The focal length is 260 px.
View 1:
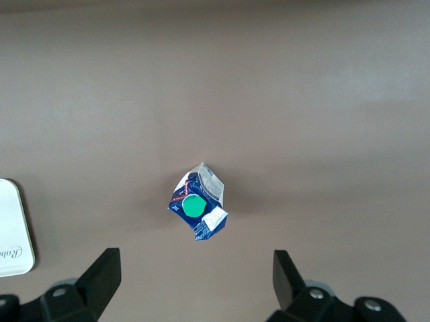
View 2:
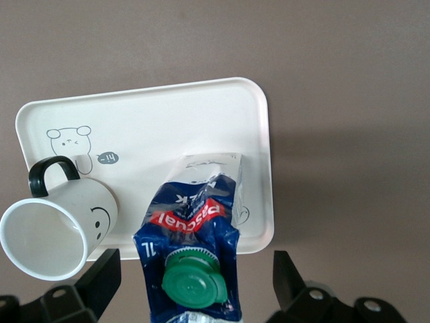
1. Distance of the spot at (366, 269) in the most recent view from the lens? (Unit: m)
Relative to the camera, the spot at (366, 269) in the most recent view sits at a depth of 0.343 metres.
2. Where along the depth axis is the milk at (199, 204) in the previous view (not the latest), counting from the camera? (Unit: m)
The range from the camera to the milk at (199, 204) in the previous view (not the latest) is 0.372 metres.
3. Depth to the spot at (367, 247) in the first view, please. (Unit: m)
Along the camera's viewing axis, the spot at (367, 247) in the first view is 0.594 metres out.
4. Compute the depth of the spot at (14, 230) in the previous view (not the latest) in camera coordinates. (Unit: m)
The spot at (14, 230) in the previous view (not the latest) has a depth from the camera of 0.570 metres.
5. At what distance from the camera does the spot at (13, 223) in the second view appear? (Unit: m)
From the look of it, the spot at (13, 223) in the second view is 0.269 metres from the camera.
